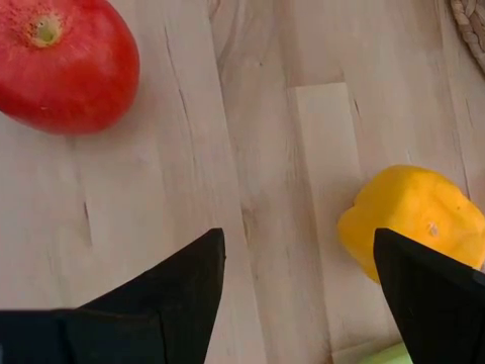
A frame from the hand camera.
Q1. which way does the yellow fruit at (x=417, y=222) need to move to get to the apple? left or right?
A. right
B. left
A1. B

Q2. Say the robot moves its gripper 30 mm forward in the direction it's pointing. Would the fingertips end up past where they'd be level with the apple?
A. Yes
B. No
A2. B

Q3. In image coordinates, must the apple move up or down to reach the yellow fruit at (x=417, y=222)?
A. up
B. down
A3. B

